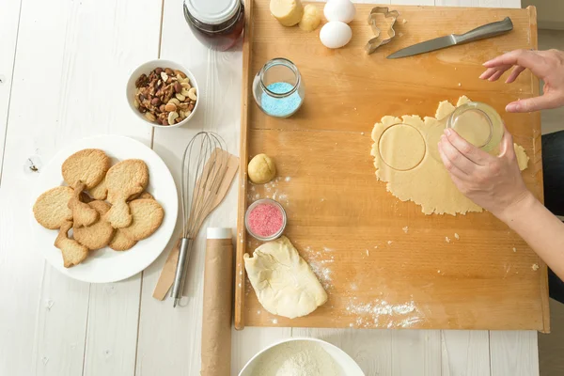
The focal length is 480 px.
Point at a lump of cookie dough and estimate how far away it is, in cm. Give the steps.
Pixel: (284, 279)
Edges: (256, 249), (312, 311)
Span in the image = √((312 − 256)² + (311 − 249)²) = 84 px
True span ≈ 13.5 cm
Distance = focal length × true span / span in the image = 480 × 13.5 / 84 = 77.1 cm
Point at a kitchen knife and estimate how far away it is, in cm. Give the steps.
Pixel: (457, 39)
Edges: (387, 57), (512, 23)
Span in the image = √((512 − 387)² + (57 − 23)²) = 130 px
True span ≈ 22.1 cm
Distance = focal length × true span / span in the image = 480 × 22.1 / 130 = 81.6 cm
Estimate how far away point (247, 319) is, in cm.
78.1
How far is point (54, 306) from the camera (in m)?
0.83
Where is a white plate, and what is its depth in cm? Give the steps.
Pixel: (106, 256)
Edges: (86, 280), (136, 141)
Span in the image = √((136 − 86)² + (280 − 141)²) = 148 px
True span ≈ 24.8 cm
Distance = focal length × true span / span in the image = 480 × 24.8 / 148 = 80.4 cm
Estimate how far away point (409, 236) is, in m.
0.80
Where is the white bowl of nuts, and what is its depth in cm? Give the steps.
Pixel: (163, 93)
Edges: (130, 77), (196, 109)
Span in the image = √((196 − 130)² + (109 − 77)²) = 73 px
True span ≈ 12.5 cm
Distance = focal length × true span / span in the image = 480 × 12.5 / 73 = 82.2 cm
